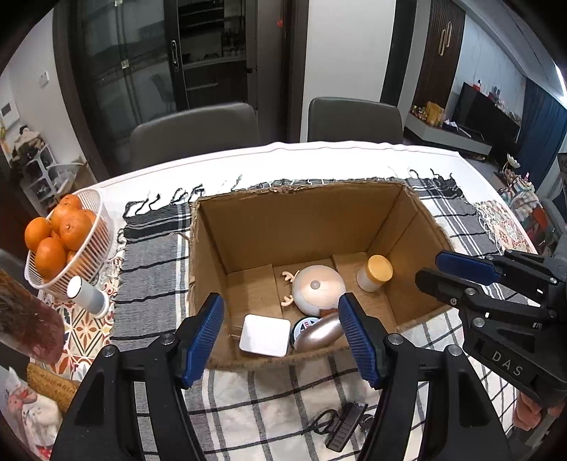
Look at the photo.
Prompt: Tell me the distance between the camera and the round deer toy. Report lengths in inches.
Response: Its depth is about 10.2 inches.

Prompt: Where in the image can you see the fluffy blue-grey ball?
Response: The camera can't see the fluffy blue-grey ball from here.

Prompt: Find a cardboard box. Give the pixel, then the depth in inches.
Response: 301,227, 9.8 inches

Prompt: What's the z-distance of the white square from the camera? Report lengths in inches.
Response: It's 8.9 inches away.

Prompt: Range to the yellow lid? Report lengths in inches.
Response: Roughly 10.2 inches from the viewpoint.

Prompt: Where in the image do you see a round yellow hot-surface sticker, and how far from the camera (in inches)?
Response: I can't see the round yellow hot-surface sticker here.

